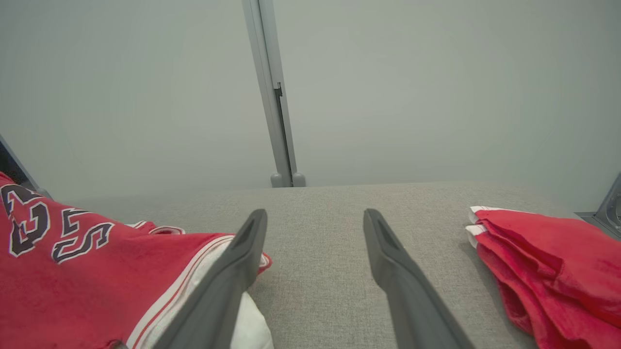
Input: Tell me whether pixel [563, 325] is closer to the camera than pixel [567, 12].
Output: yep
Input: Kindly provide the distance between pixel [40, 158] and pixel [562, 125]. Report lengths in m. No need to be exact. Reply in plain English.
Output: Just about 1.62m.
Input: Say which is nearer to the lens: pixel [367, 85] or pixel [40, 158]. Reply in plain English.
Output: Looks like pixel [367, 85].
